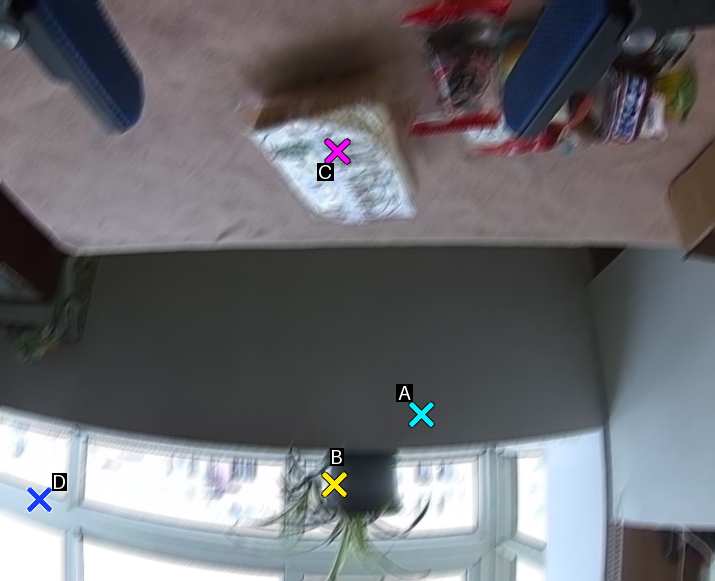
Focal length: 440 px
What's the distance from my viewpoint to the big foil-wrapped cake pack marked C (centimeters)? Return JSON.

{"estimate_cm": 24.1}

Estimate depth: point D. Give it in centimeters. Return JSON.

{"estimate_cm": 128.1}

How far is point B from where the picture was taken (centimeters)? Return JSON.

{"estimate_cm": 75.9}

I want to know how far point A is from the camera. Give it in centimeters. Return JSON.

{"estimate_cm": 77.8}

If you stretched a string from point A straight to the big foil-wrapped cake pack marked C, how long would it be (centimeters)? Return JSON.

{"estimate_cm": 63.3}

